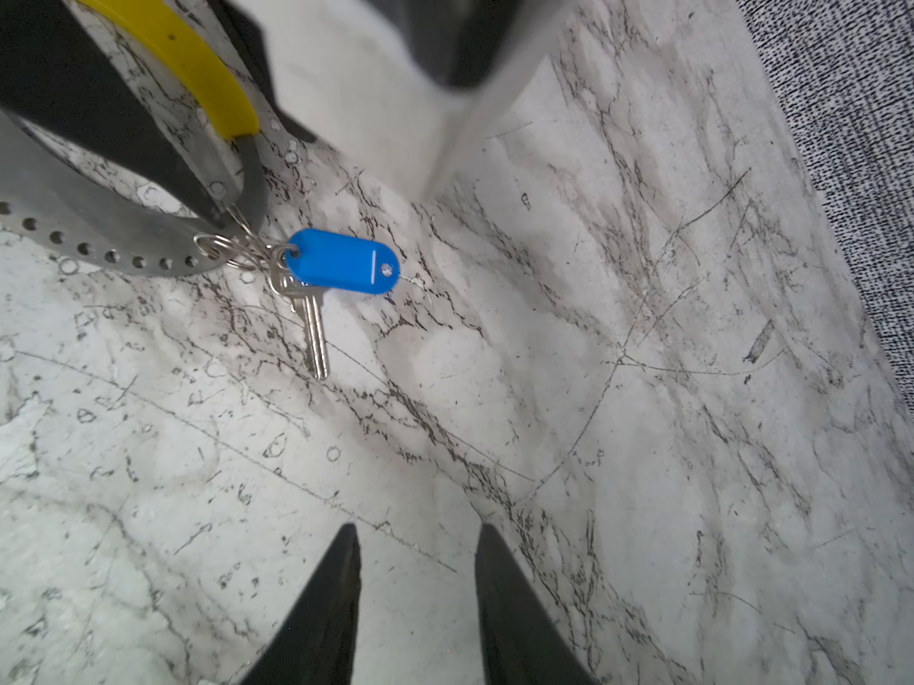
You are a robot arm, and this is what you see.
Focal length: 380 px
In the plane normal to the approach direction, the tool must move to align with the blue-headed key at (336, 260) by 0.033 meters to the left and 0.039 meters up.
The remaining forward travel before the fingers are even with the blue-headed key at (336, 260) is 0.093 meters.
